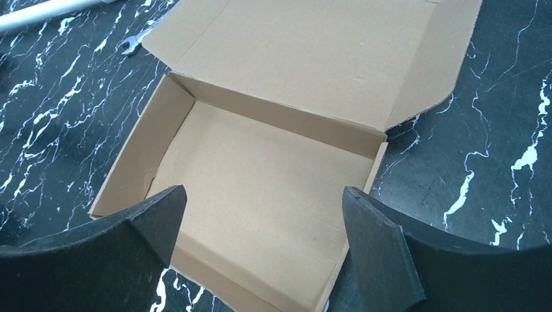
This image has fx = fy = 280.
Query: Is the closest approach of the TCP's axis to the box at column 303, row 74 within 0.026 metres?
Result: No
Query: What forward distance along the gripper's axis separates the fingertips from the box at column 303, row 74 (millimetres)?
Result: 172 millimetres
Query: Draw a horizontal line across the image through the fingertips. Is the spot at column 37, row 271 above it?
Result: No
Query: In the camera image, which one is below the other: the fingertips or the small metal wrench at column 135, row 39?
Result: The fingertips
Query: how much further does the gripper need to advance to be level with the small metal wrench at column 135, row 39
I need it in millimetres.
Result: 359 millimetres
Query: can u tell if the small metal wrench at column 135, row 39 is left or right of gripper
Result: Left
